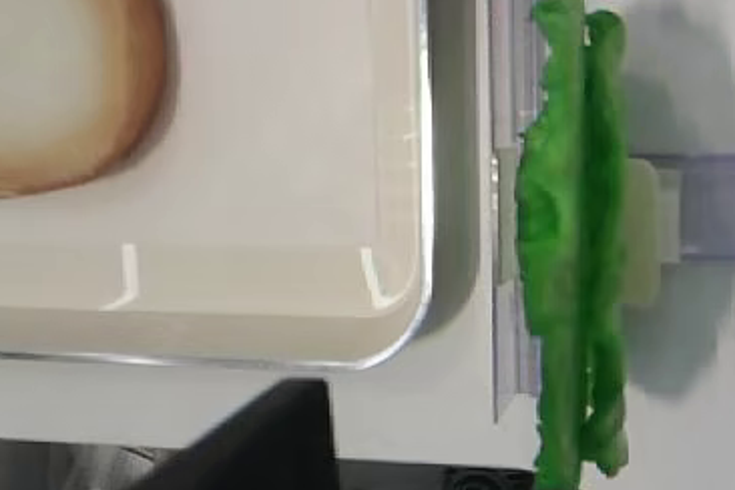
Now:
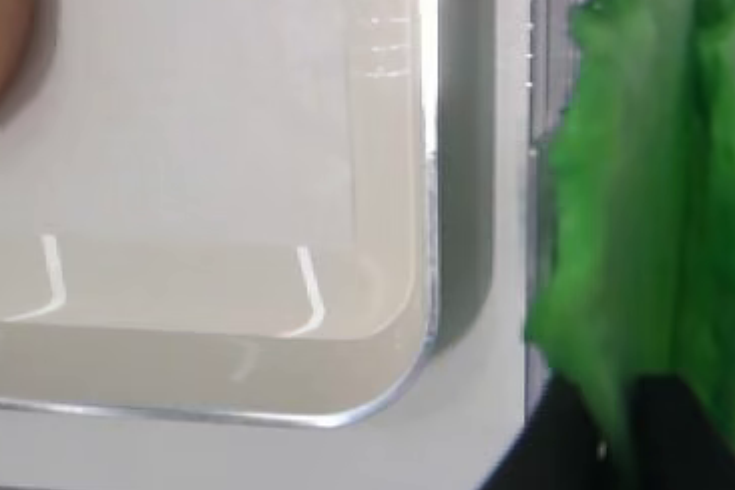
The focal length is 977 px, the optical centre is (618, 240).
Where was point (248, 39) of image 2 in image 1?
[306, 98]
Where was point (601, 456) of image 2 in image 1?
on the gripper
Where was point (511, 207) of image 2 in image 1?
[490, 213]
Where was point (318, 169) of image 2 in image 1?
[352, 189]
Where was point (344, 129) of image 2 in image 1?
[371, 159]
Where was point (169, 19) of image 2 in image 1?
[253, 86]
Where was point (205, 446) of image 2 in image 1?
hidden
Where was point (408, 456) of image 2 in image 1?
[418, 413]
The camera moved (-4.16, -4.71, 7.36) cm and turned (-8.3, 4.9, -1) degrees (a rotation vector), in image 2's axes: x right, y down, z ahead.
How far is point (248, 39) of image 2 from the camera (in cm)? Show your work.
In image 1: (306, 98)
Lens distortion: small
Without the rotation = (306, 98) rotated by (8.3, -4.9, 1) degrees = (203, -65)
Parallax in y = -65 - 39 = -104 px
Pixels from centre = -65 - 240 = -305 px
Depth = (focal length * move down - pixels from centre * move ahead) / parallax = (977 * (-4.71) - (-305) * 7.36) / (-104) = (-4601.67 - (-2244.8)) / (-104) = -2356.87 / (-104) = 22.7 cm
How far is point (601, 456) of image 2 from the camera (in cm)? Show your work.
In image 1: it moves with the camera, so can't triangulate
Estimated depth ≈ 10.3 cm
